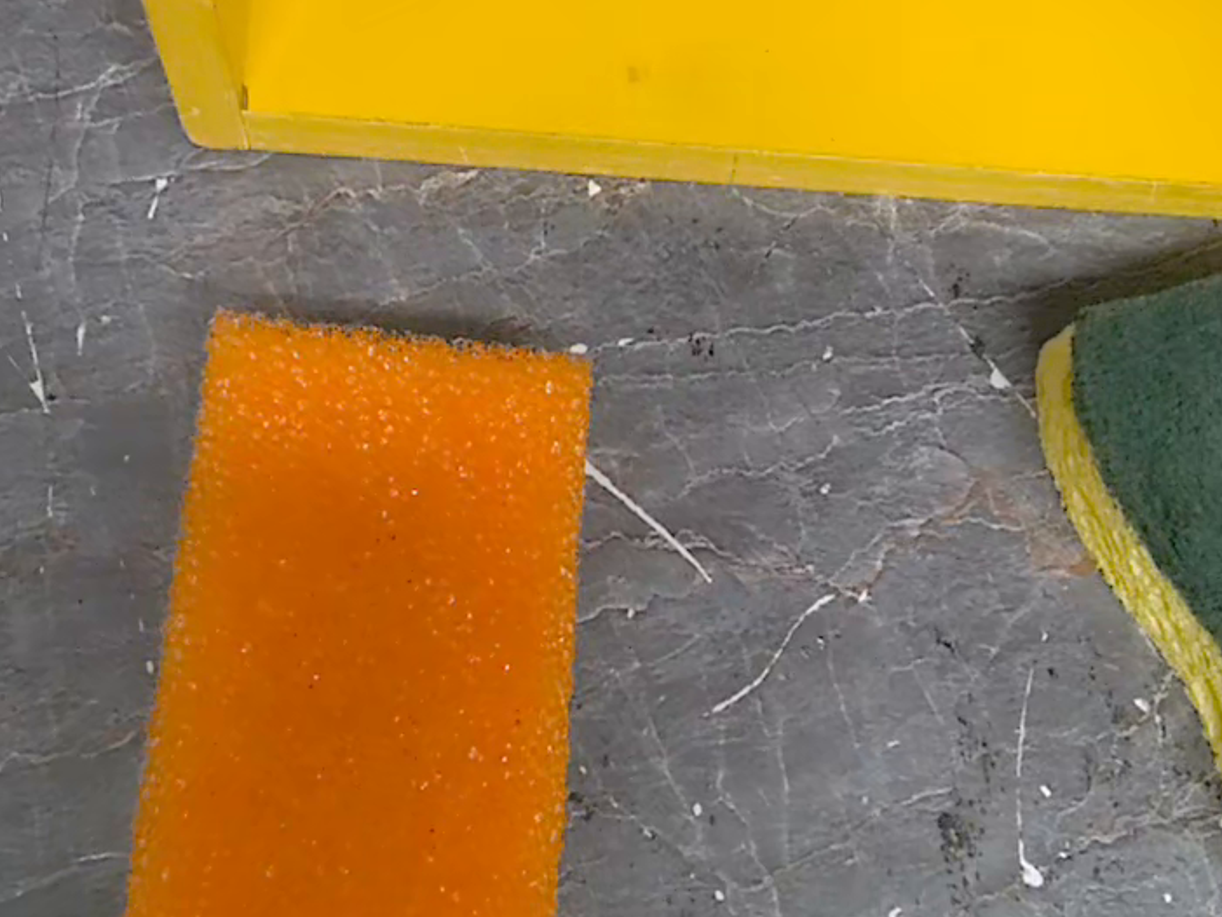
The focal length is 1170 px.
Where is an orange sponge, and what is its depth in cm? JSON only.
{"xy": [347, 832], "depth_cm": 18.8}
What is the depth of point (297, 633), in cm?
19.5
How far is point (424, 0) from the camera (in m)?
0.240
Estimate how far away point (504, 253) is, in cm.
24.1
